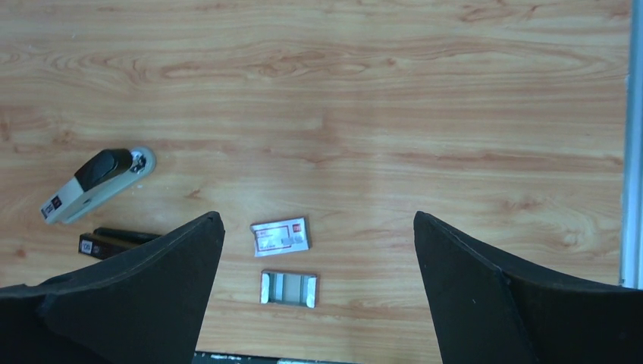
If I wanted my jaws lined up with the stapler at x=117, y=167, how far would I slide sideways, in cm? Roughly is fine.
Left 22 cm.

10 cm forward along the gripper axis — would that still leave it short of the stapler at x=117, y=167? (yes/no)
Yes.

